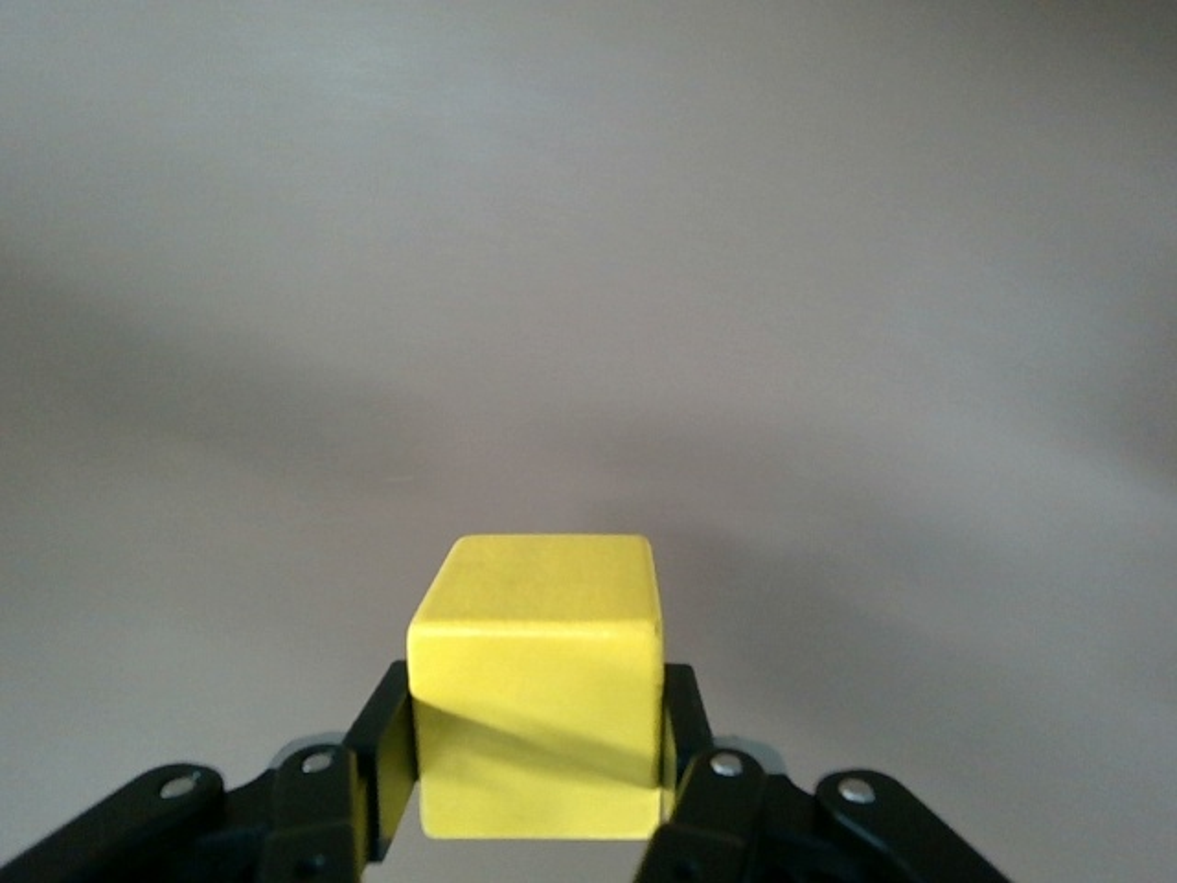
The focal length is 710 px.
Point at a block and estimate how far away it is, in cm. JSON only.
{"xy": [537, 683], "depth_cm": 13.6}
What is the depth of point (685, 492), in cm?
35.2
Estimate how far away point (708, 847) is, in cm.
9.0
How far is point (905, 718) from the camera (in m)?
0.373
